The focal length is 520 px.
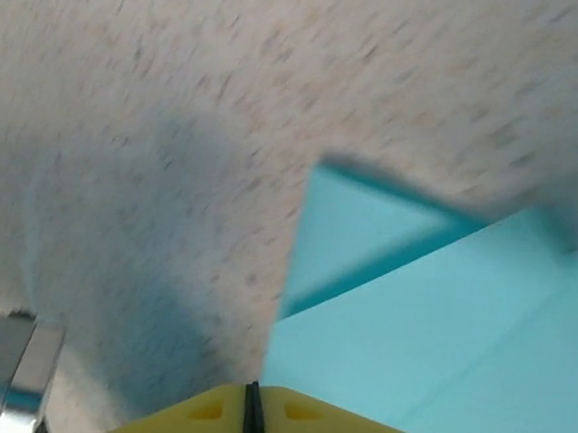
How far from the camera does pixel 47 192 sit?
282 mm

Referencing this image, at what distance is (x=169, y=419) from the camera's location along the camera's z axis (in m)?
0.074

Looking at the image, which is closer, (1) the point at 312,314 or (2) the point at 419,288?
(2) the point at 419,288

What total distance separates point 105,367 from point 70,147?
116mm

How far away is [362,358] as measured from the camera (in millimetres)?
166

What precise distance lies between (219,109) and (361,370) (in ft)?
0.344

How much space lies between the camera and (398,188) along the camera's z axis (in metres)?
0.152

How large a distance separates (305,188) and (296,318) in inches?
1.78

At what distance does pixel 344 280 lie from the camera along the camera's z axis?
0.167 meters

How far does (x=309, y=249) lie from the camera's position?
174mm

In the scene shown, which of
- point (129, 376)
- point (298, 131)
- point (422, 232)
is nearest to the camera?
point (422, 232)

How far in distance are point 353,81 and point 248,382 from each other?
117mm

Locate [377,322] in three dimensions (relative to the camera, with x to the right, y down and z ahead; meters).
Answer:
(0.027, 0.032, 0.161)

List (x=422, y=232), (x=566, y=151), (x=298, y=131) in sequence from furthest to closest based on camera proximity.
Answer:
(x=298, y=131)
(x=422, y=232)
(x=566, y=151)

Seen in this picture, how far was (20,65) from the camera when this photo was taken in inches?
11.34

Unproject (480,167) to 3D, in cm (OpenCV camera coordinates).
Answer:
(4.9, -1.3, 13.8)

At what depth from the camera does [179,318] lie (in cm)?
22.0

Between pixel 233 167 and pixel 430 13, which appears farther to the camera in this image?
pixel 233 167

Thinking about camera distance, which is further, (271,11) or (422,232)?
(271,11)

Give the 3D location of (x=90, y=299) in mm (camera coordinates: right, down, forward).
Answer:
(-104, 44, 264)

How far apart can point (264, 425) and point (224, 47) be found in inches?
5.86

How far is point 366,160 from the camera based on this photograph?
0.158 metres

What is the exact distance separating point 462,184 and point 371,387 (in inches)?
2.71
